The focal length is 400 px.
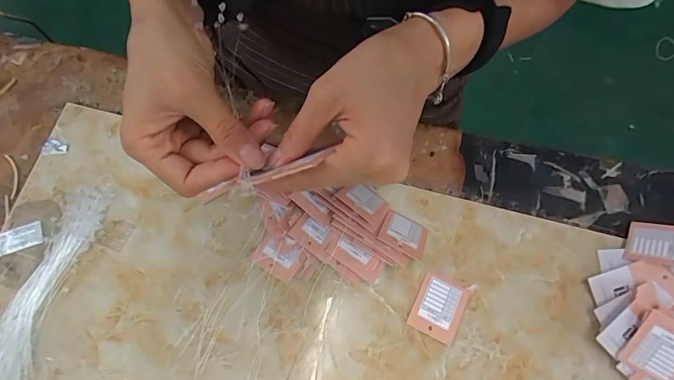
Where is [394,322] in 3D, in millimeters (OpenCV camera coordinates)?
(48, 111, 332)

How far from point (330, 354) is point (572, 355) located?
0.664 feet

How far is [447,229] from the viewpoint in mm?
362

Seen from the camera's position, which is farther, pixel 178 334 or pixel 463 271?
pixel 463 271

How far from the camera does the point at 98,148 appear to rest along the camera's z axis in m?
0.360

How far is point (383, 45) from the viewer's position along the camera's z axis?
22.8 centimetres

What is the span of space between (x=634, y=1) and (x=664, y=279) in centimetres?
22.8

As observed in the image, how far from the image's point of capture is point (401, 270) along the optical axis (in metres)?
0.344

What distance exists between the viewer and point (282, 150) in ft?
0.788

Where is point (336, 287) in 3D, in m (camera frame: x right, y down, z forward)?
(0.000, 0.083, 0.337)

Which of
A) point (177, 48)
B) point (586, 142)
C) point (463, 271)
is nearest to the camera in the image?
point (177, 48)

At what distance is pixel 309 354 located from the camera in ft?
1.046

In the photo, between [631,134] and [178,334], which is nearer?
[178,334]

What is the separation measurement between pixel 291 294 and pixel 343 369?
0.237 ft

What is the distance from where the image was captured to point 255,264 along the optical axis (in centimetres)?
33.0

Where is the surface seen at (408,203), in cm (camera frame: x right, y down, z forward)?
(6.6, 1.2, 36.9)

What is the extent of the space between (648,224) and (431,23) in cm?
28.5

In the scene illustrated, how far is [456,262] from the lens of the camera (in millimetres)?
352

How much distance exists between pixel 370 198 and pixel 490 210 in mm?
115

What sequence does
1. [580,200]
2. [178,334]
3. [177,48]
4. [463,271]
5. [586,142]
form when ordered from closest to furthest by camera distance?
[177,48]
[178,334]
[463,271]
[580,200]
[586,142]

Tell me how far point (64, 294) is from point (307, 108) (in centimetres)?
25.7

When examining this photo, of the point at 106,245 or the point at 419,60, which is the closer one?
the point at 419,60

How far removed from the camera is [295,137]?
0.775 ft
